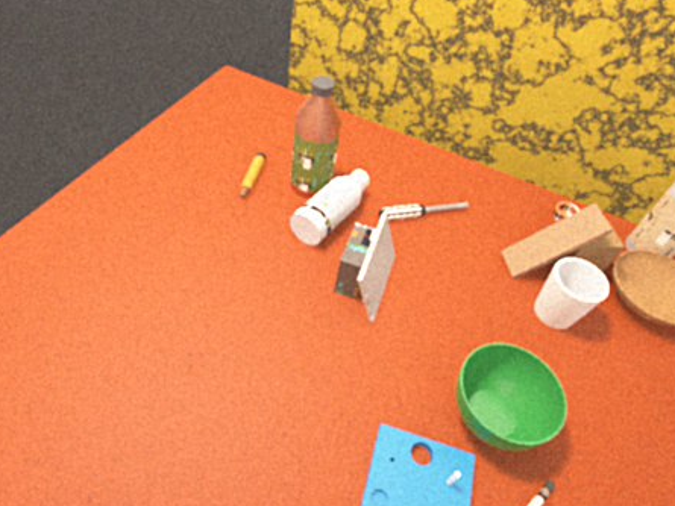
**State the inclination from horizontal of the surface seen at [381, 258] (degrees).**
Approx. 69 degrees

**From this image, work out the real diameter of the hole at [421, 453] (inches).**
Approx. 1.0 inches

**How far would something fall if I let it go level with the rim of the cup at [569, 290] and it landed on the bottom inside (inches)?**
Approx. 2.8 inches

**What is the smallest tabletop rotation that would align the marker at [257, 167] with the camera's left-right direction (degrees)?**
Approx. 79 degrees

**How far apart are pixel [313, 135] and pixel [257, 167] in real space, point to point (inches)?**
Approx. 5.4 inches

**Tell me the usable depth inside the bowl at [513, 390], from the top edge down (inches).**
Approx. 2.4 inches

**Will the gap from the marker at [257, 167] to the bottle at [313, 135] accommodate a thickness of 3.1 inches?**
Nope

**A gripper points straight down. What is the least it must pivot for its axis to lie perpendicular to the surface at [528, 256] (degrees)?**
Approx. 45 degrees

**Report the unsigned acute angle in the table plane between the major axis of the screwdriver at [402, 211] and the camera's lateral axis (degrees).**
Approx. 16 degrees

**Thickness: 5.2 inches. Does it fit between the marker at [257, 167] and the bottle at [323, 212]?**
Nope

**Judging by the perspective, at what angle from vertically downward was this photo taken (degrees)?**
Approx. 41 degrees

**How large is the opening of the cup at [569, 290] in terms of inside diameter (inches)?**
Approx. 2.4 inches

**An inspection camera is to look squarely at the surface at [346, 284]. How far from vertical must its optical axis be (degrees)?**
Approx. 90 degrees

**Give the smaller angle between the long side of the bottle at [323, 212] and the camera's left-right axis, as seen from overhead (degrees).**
Approx. 55 degrees

